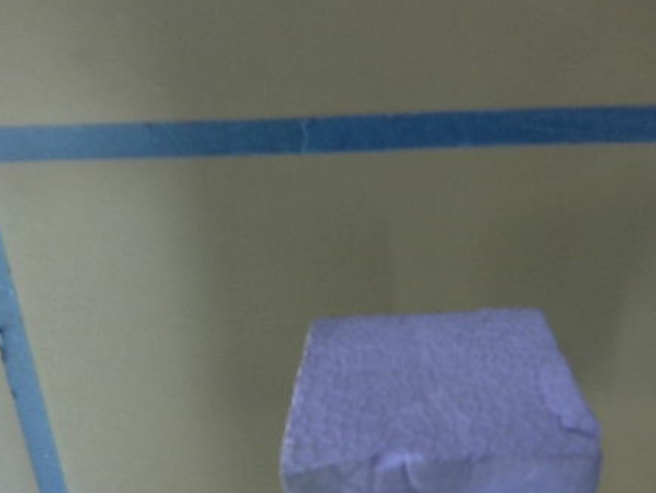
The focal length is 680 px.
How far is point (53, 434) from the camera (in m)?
0.245
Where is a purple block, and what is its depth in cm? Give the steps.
Pixel: (441, 464)
Opposite edges: (281, 470), (597, 470)
Span in the image = 597 - 281 = 316 px
True span ~ 5.9 cm
Depth = focal length * true span / span in the image = 680 * 5.9 / 316 = 12.7 cm
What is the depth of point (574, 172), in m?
0.208
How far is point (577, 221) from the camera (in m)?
0.214
